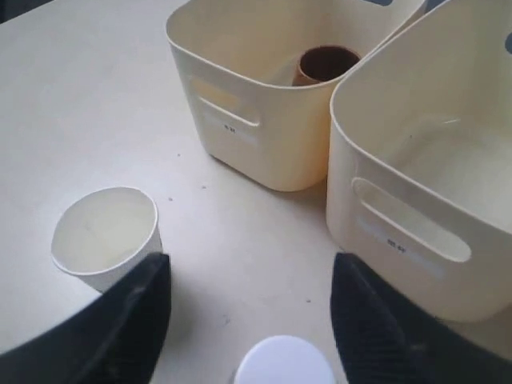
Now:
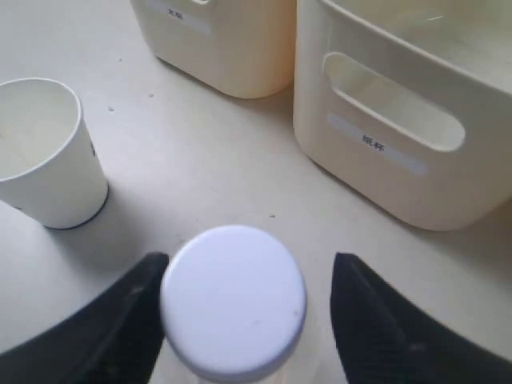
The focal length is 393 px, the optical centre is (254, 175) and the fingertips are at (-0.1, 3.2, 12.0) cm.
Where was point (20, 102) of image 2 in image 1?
[107, 206]
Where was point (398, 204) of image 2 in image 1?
[420, 295]
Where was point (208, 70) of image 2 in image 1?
[253, 169]
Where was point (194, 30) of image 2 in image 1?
[244, 142]
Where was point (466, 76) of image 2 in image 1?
[470, 215]
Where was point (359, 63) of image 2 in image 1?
[381, 189]
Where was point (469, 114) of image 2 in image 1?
[472, 239]
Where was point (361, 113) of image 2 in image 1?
[385, 223]
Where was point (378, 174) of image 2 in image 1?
[402, 270]
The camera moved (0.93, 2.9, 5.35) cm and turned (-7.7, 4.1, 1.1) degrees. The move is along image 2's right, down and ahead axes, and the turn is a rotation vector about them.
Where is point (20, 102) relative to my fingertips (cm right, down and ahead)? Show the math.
Same point in image 1: (107, 206)
Lens distortion: small
Corrected for the turn = (107, 206) rotated by (7.7, -4.1, -1.1) degrees = (74, 156)
Parallax in x = 74 - 20 = 54 px
Pixels from centre = 74 - 254 = -180 px
Depth = (focal length * move right - pixels from centre * move ahead) / parallax = (393 * 0.93 - (-180) * 5.35) / 54 = (365.49 - (-963)) / 54 = 1328.49 / 54 = 24.6 cm
Right of the camera ~ -14.5 cm
Down from the camera ~ -4.5 cm
From the fingertips = (right, down, depth) - fingertips = (-14.5, -4.5, 24.6) - (-0.1, 3.2, 12.0) = (-14.4, -7.7, 12.6) cm
Between the fingers? no
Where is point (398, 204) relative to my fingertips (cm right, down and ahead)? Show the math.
Same point in image 1: (420, 295)
Lens distortion: small
Corrected for the turn = (420, 295) rotated by (7.7, -4.1, -1.1) degrees = (385, 234)
Parallax in y = 234 - 204 = 30 px
Pixels from centre = 234 - 175 = 59 px
Depth = (focal length * move down - pixels from centre * move ahead) / parallax = (393 * 2.9 - 59 * 5.35) / 30 = (1139.7 - 315.65) / 30 = 824.05 / 30 = 27.5 cm
Right of the camera = (x - centre x) * depth / focal length = (398 - 254) * 27.5 / 393 = 10.1 cm
Down from the camera = (y - centre y) * depth / focal length = (204 - 175) * 27.5 / 393 = 2.0 cm
From the fingertips = (right, down, depth) - fingertips = (10.1, 2.0, 27.5) - (-0.1, 3.2, 12.0) = (10.2, -1.2, 15.5) cm
Between the fingers? no
